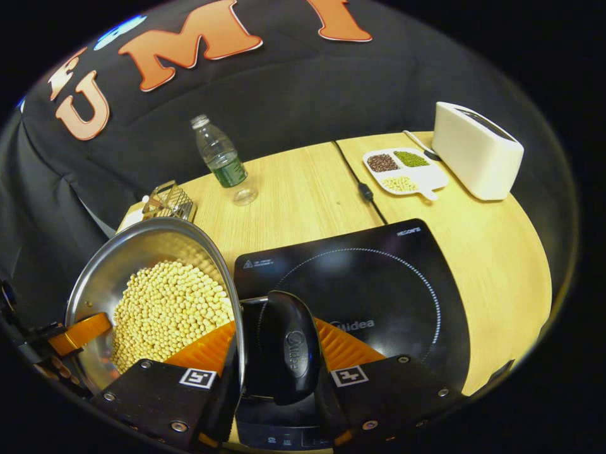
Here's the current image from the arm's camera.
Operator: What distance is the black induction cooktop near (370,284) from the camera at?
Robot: 21.8 centimetres
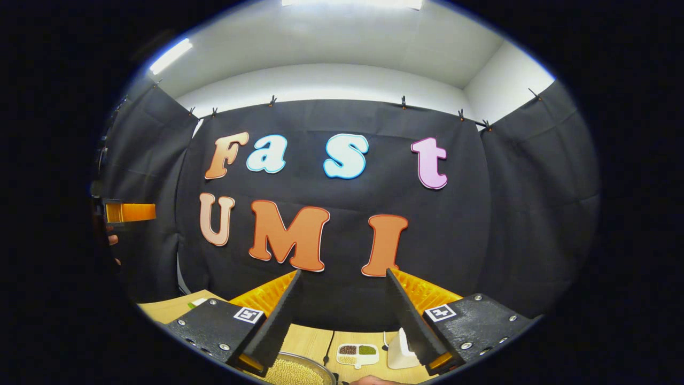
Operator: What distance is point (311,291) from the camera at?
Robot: 58.5 centimetres
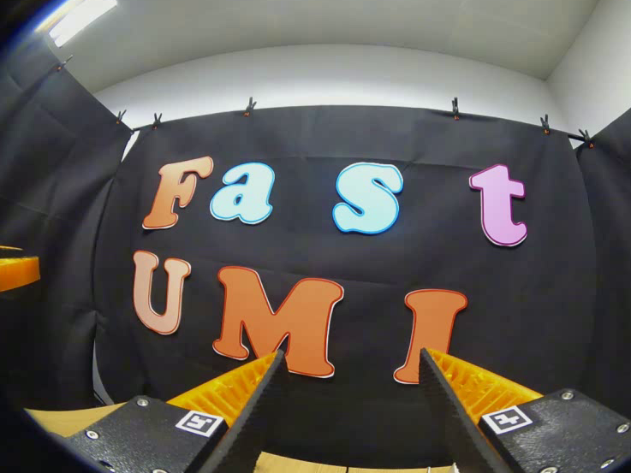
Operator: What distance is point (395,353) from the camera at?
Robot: 55.9 centimetres
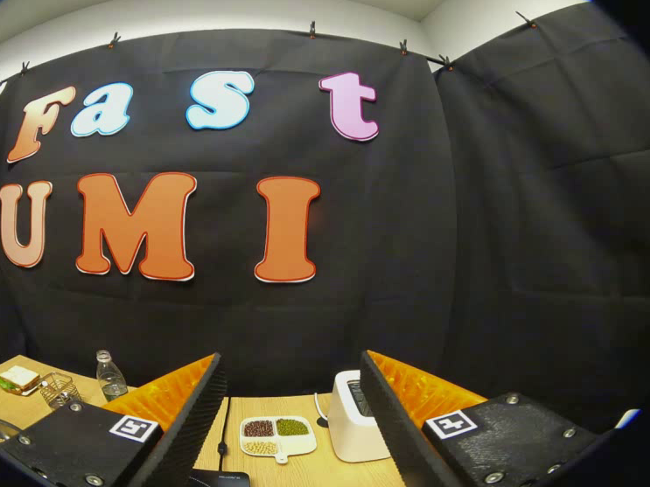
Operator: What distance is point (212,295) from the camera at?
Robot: 59.6 centimetres
